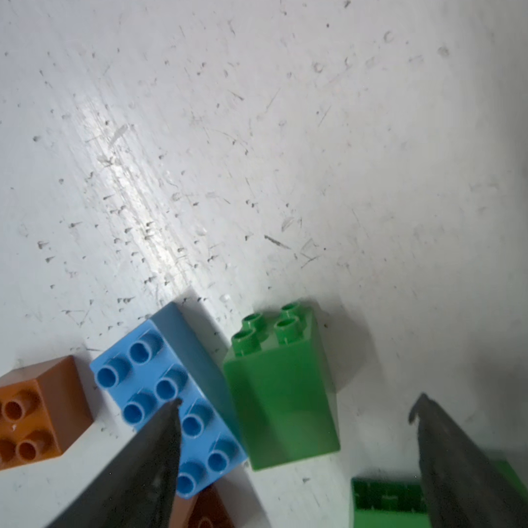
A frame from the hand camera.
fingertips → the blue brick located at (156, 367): 0.06 m
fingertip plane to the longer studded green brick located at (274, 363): 0.02 m
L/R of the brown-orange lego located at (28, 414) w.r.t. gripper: left
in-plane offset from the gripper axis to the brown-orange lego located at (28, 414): 0.11 m to the left and 0.03 m down
